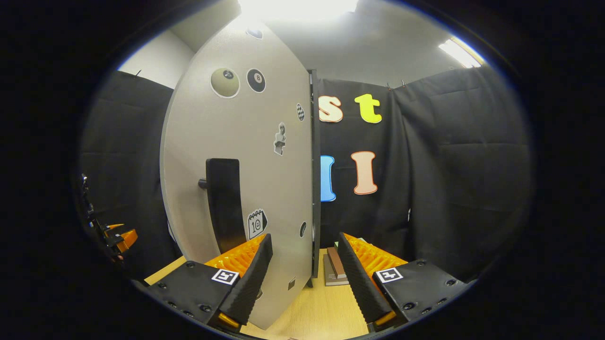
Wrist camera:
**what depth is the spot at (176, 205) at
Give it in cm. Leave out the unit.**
9.5

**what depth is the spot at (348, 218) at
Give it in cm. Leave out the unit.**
87.9

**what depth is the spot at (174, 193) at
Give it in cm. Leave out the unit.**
9.5

